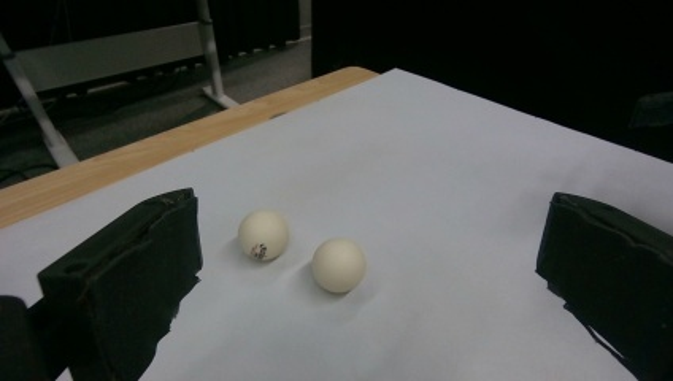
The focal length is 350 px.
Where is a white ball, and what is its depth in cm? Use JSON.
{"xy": [340, 264], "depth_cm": 24.2}
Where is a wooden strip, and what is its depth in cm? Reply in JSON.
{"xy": [40, 194], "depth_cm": 35.7}
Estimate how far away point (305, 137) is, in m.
0.432
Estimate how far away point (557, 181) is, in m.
0.387
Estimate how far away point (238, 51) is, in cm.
235.2
